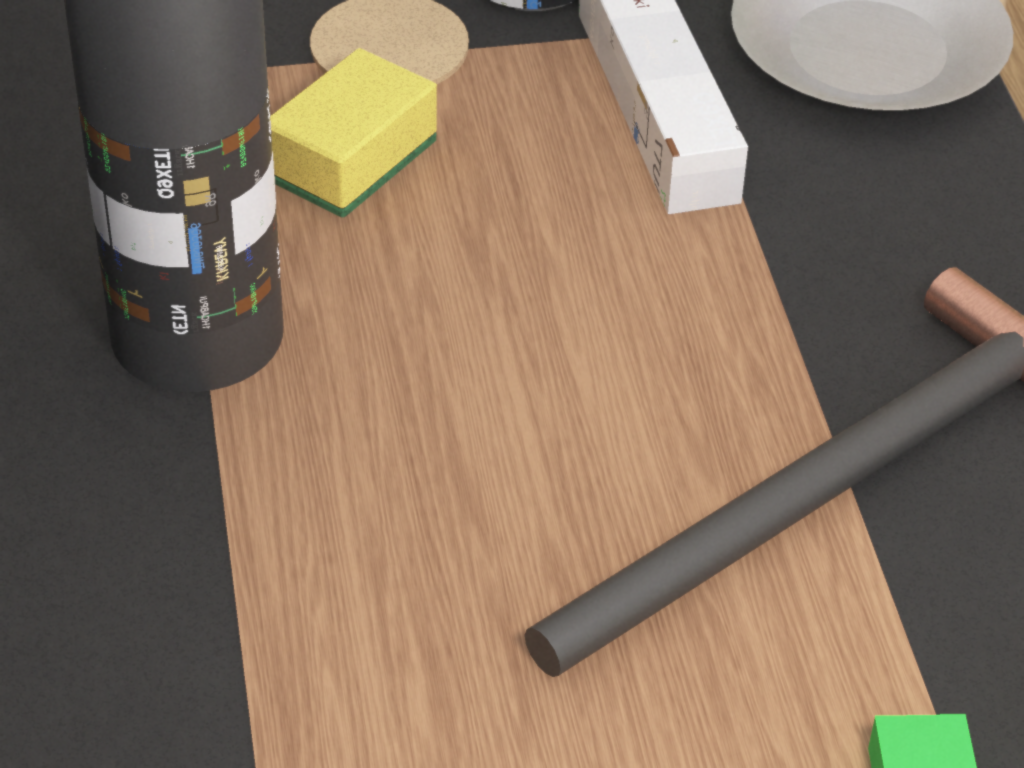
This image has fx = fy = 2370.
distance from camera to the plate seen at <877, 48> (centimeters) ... 139
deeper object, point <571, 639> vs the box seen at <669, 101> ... box seen at <669, 101>
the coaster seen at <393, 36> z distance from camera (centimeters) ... 138
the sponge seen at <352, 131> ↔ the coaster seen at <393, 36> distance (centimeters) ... 14
